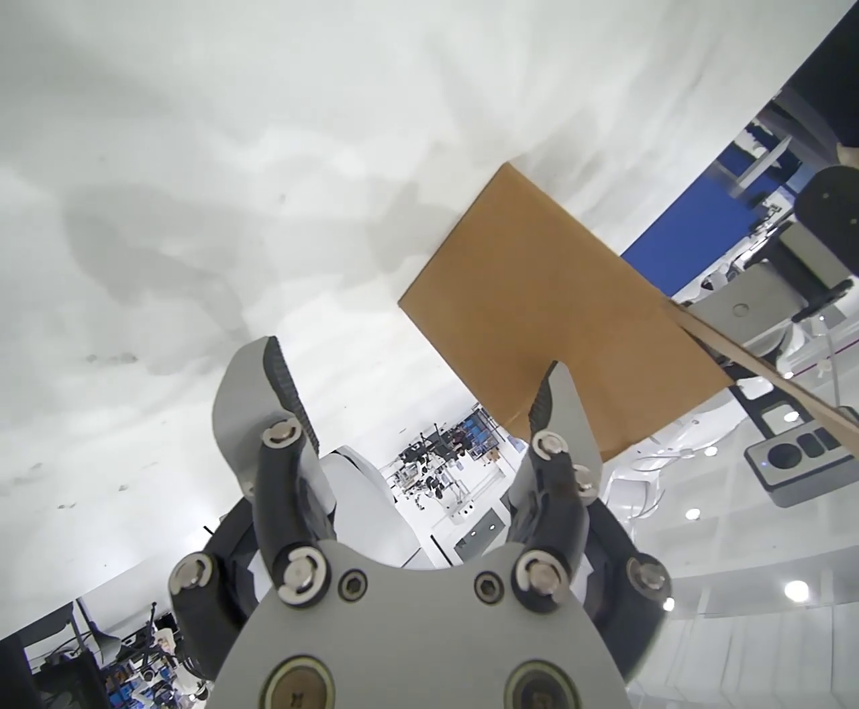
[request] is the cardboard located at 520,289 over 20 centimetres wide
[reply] no
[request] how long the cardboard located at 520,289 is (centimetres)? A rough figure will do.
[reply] ~12 centimetres
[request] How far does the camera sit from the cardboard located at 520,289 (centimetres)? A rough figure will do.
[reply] ~13 centimetres
